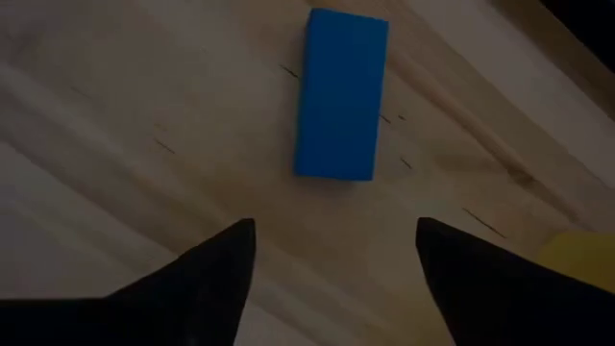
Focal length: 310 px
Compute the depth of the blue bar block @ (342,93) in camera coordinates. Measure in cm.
10.8
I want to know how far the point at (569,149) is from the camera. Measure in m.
0.142
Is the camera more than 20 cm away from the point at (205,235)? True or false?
false
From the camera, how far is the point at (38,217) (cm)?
11.2
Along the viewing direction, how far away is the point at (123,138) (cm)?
11.3
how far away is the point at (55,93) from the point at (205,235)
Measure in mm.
73
